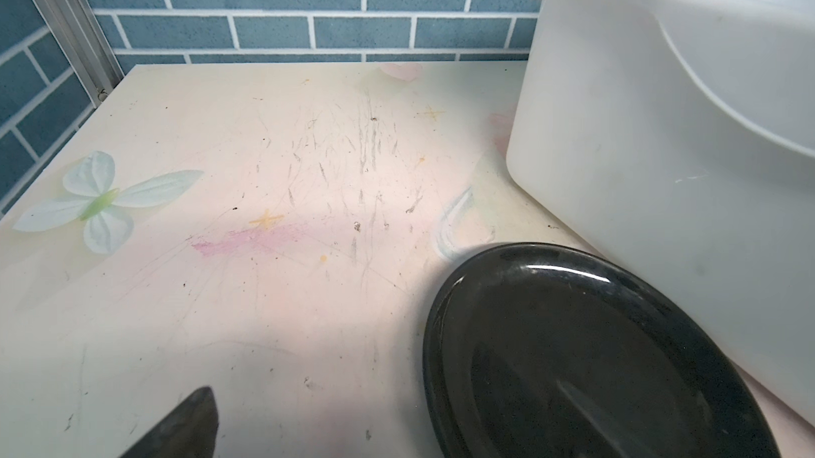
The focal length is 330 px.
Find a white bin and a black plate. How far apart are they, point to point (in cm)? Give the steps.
White bin: at (690, 143), depth ≈ 14.9 cm
Black plate: at (564, 407), depth ≈ 8.3 cm
Gap across the image ≈ 11.8 cm
Depth gap = 14.9 − 8.3 = 6.6 cm
Distance = √(gap across the image² + depth gap²) = √(11.8² + 6.6²) = 13.5 cm
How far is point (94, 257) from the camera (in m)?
0.219
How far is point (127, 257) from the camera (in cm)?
21.9
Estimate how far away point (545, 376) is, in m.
0.165
